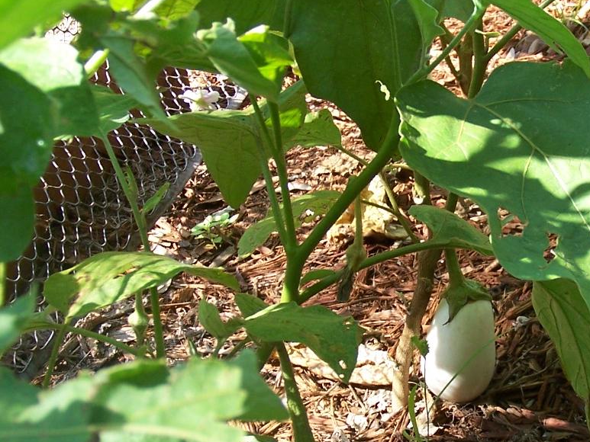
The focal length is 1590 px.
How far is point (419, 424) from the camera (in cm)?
134.4
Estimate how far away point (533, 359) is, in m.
1.407
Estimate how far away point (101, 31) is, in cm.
76.6
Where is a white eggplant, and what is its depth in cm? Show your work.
Location: (459, 350)
Endpoints: (452, 400), (470, 300)
Apparent span = √((470 - 452)² + (400 - 300)²) = 102 px
Physical span ≈ 8.4 cm
Distance from the camera = focal length × physical span / apparent span = 1590 × 8.4 / 102 = 130.9 cm
